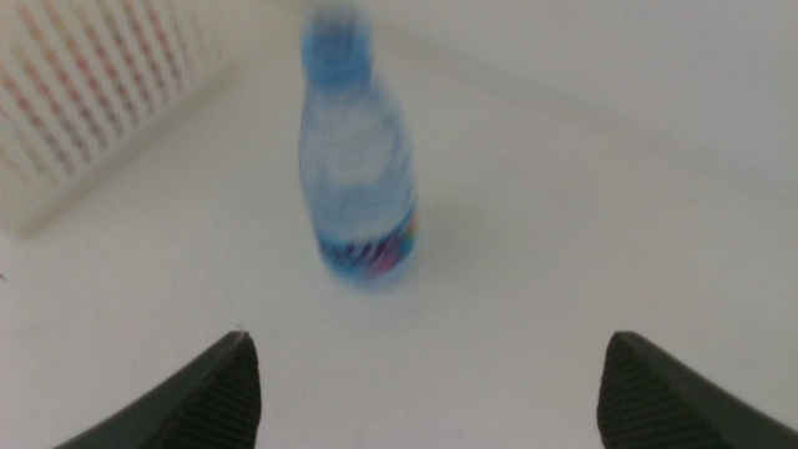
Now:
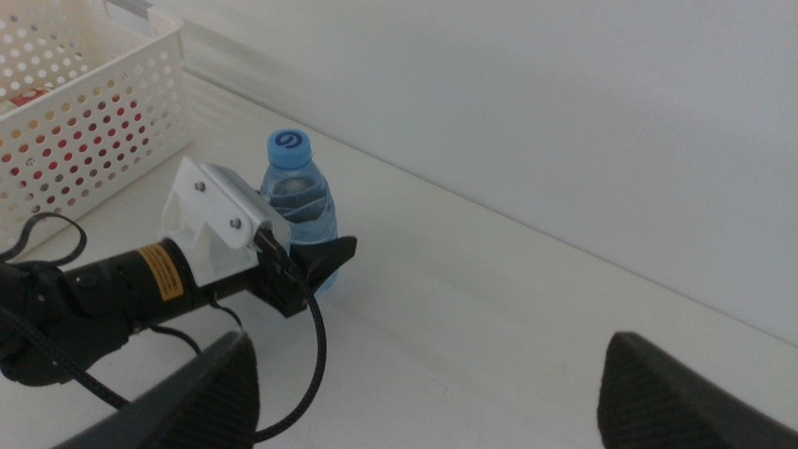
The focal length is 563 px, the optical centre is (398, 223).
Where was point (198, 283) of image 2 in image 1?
moved
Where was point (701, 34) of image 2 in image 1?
out of view
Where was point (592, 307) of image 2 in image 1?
[771, 286]
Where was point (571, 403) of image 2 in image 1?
hidden
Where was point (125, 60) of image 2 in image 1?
out of view
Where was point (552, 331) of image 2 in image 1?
[718, 321]
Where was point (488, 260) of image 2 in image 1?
[614, 225]
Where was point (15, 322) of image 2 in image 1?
moved
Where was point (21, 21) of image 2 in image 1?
out of view
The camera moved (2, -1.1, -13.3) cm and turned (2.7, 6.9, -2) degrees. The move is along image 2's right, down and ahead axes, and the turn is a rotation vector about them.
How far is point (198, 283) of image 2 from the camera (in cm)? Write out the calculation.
Match in image 1: it moved, so can't triangulate
Depth by eye ≈ 39.6 cm
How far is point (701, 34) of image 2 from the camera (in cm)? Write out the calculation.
Match in image 1: out of view, so can't triangulate
Depth by eye ≈ 40.8 cm
